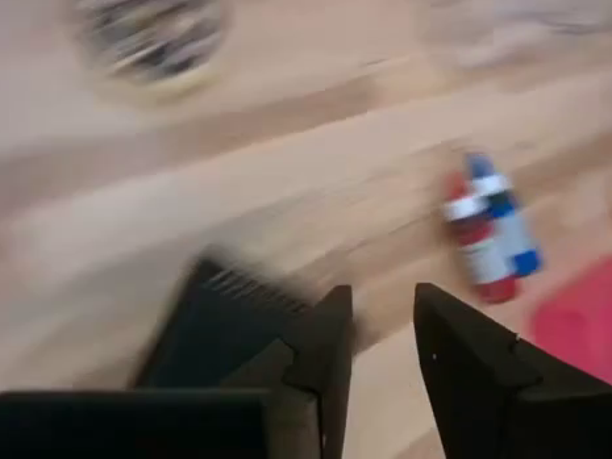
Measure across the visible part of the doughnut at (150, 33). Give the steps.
Real span ~ 8.9 cm
Opposite edges: (79, 42), (221, 42)
Span in pixels = 221 - 79 = 142 px
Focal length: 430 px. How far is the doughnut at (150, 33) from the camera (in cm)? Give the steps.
Distance from the camera = focal length * real span / span in pixels = 430 * 8.9 / 142 = 27.0 cm
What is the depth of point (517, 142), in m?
0.440
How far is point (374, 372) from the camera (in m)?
0.332
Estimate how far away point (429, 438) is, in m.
0.348
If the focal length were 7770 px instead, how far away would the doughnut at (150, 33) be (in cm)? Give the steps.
Distance from the camera = focal length * real span / span in pixels = 7770 * 8.9 / 142 = 487.0 cm
